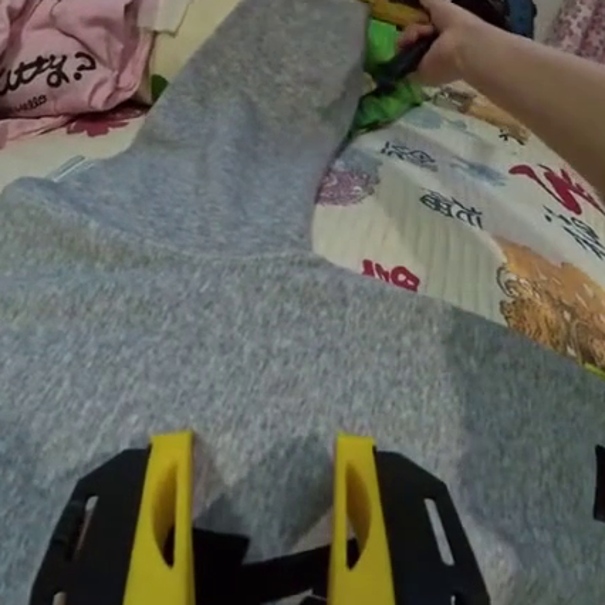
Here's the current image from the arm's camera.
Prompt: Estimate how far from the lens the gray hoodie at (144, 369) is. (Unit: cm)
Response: 29.9 centimeters

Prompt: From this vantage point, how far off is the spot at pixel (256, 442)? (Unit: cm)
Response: 26.6 centimeters

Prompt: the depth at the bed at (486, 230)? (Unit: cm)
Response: 59.2 centimeters

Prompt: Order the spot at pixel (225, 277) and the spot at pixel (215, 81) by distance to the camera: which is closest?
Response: the spot at pixel (225, 277)

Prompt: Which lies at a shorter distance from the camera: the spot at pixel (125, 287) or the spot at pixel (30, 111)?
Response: the spot at pixel (125, 287)

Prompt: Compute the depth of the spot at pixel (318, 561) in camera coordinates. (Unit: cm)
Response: 21.4 centimeters

